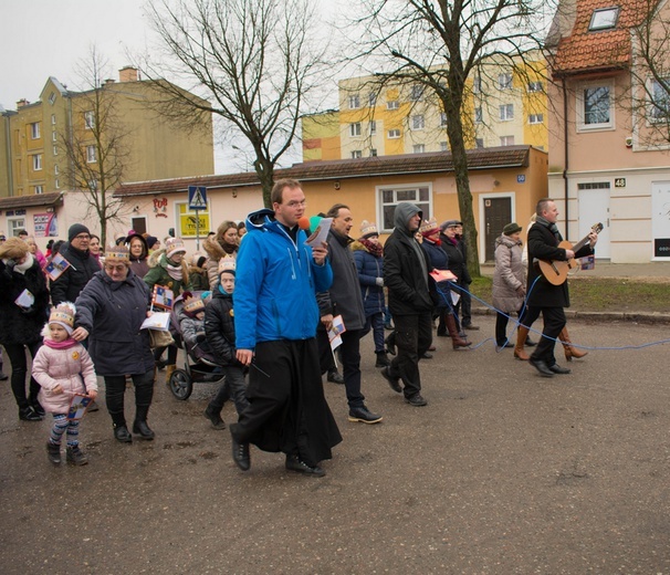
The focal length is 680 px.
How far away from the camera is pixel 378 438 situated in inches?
222

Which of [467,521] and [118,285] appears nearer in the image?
[467,521]

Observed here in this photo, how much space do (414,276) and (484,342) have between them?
12.9 feet

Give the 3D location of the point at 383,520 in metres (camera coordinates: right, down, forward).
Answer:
(0.29, 1.39, 4.05)

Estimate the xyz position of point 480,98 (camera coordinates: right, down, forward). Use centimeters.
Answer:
(381, -494, 1778)

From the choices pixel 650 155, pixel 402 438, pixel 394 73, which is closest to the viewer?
pixel 402 438

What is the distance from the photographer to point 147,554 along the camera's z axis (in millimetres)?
3762

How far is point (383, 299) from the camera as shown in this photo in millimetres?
8867

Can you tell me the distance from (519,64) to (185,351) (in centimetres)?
1482

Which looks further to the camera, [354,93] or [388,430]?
[354,93]

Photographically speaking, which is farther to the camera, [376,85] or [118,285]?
[376,85]

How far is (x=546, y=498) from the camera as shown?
4262 mm

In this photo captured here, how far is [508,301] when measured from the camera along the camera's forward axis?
9.47 meters

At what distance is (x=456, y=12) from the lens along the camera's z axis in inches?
663

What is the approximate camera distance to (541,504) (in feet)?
13.7

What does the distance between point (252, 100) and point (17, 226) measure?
18437 mm

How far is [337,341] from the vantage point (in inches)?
219

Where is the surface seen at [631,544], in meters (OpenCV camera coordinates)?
(1.58, 1.37, 3.62)

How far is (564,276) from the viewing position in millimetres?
7723

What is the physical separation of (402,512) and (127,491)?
196cm

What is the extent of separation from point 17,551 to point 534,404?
456 centimetres

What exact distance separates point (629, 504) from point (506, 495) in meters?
0.72

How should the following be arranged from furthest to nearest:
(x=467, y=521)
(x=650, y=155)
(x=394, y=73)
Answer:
1. (x=650, y=155)
2. (x=394, y=73)
3. (x=467, y=521)
